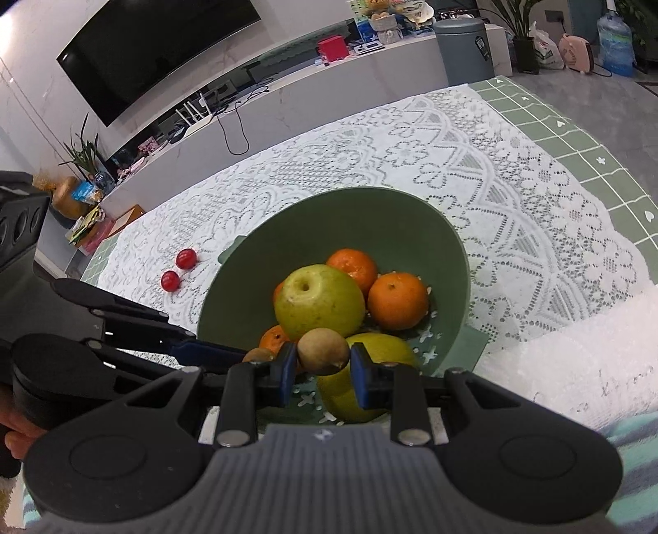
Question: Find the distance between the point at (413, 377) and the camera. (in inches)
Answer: 3.5

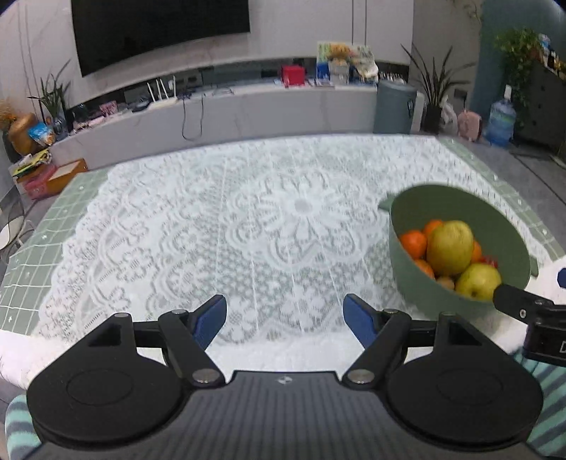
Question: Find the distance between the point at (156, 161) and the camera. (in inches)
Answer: 22.9

